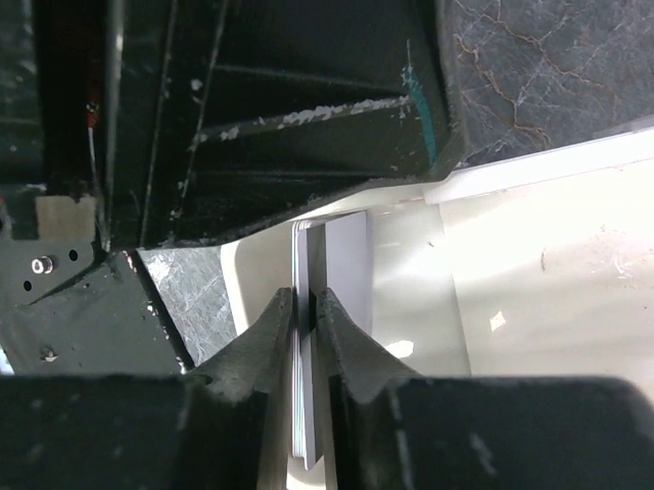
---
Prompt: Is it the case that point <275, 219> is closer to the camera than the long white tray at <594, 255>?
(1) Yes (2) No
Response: (1)

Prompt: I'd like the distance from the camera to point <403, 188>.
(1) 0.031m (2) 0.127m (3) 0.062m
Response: (2)

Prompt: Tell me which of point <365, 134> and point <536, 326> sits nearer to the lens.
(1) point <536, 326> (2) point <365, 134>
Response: (2)

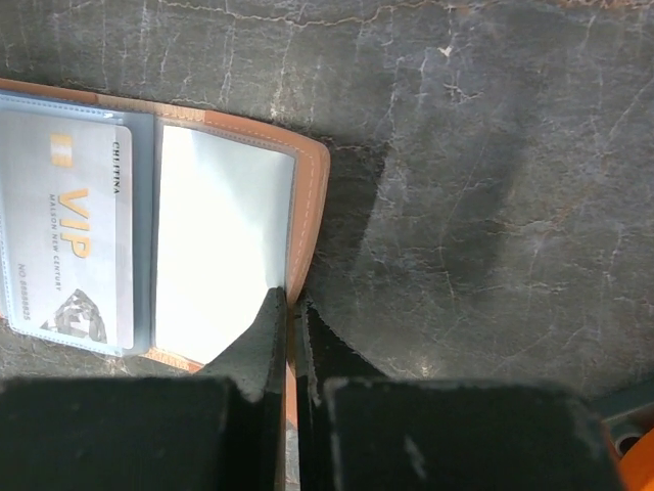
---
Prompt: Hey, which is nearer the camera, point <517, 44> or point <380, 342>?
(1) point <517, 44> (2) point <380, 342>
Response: (1)

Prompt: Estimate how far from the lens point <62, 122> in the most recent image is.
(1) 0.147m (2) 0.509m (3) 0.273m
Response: (1)

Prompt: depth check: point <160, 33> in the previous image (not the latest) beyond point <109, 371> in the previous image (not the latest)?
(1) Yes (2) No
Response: (2)

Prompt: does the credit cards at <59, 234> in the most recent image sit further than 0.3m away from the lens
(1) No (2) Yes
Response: (1)

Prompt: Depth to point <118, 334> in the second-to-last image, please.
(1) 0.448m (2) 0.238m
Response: (2)

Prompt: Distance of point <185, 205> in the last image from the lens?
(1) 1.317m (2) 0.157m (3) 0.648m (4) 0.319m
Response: (2)

